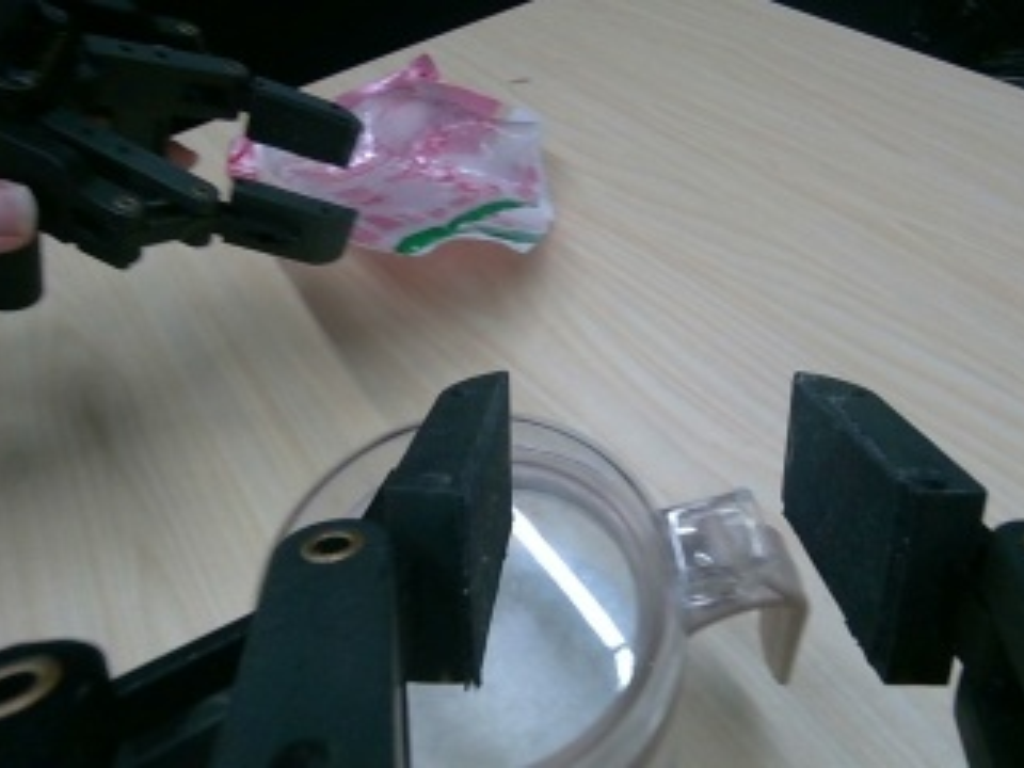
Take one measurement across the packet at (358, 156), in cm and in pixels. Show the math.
Actual size ~ 16.9 cm
Endpoints: (228, 161), (541, 151)
Apparent size = sqrt((541 - 228)**2 + (161 - 151)**2) = 313 px
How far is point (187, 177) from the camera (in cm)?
20.9
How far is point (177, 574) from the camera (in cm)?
24.4
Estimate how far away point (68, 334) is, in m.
0.333
